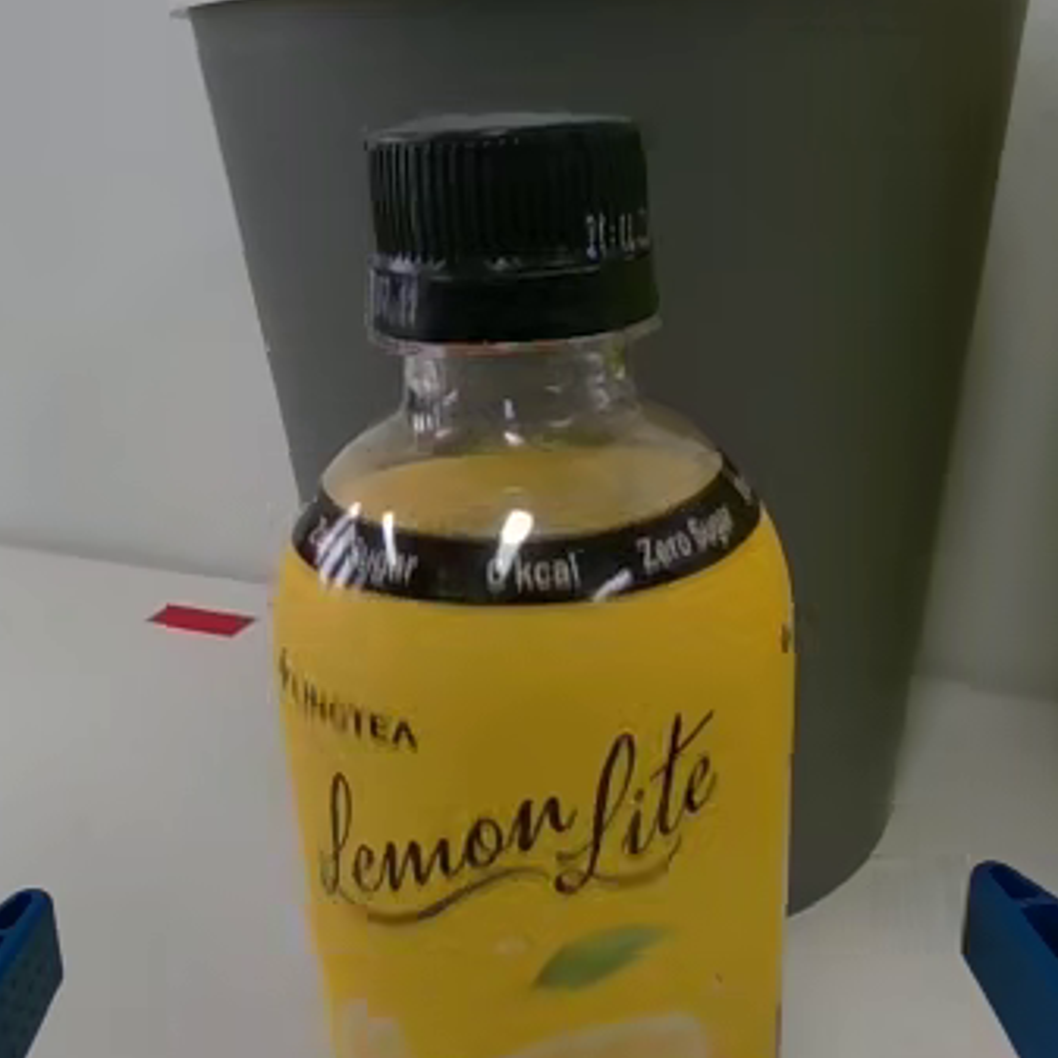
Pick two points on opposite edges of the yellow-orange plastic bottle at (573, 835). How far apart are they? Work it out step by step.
Real span ~ 5.8 cm
Opposite edges: (299, 835), (789, 835)
Apparent span = 789 - 299 = 490 px
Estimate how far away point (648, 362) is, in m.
0.249
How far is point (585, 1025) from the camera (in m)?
0.136
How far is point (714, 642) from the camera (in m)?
0.126
